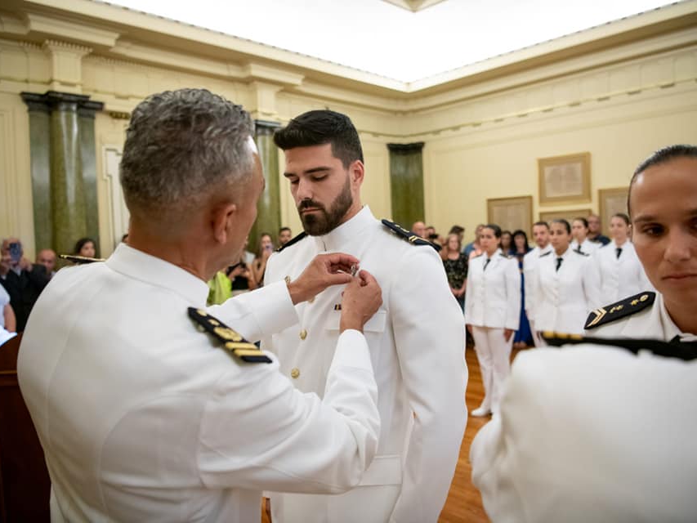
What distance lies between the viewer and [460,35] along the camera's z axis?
29.7 ft

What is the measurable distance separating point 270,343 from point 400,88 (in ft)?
29.8

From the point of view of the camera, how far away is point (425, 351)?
1.46 meters

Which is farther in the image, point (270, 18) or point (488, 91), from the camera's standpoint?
point (488, 91)

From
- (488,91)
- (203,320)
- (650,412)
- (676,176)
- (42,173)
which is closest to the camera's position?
(650,412)

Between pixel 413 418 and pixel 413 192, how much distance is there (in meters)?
9.63

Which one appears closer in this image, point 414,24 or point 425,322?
point 425,322

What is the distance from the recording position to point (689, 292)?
1097 millimetres

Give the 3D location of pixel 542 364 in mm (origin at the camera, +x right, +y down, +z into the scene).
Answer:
(229, 122, 590)

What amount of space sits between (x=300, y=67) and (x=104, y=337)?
8.28 metres

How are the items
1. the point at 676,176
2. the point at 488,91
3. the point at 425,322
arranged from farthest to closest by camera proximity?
the point at 488,91 > the point at 425,322 > the point at 676,176

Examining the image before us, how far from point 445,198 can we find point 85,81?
6785 mm

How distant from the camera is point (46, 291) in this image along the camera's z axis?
1.08 metres

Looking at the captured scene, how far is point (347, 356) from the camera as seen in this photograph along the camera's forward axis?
1.19m

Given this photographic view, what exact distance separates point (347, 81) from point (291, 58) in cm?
141

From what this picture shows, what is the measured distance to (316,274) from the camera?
5.11 feet

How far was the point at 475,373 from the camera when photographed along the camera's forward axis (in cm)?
631

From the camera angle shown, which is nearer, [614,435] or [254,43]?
[614,435]

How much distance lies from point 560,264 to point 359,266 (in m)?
4.30

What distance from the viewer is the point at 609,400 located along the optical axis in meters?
0.54

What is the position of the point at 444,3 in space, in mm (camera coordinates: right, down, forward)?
(1604, -4282, 8356)

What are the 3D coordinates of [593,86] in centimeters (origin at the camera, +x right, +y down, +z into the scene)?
(411, -294, 838)

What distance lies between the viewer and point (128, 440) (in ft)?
2.76
